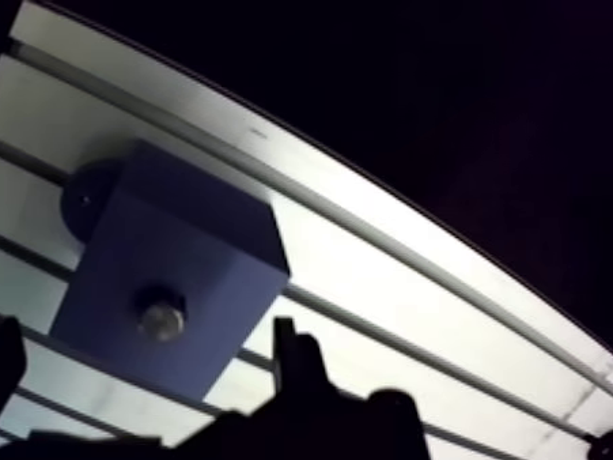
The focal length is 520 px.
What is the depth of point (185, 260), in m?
0.195
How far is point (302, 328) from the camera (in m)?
0.298
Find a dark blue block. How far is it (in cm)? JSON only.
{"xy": [184, 238], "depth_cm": 19.1}
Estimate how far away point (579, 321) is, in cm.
31.4
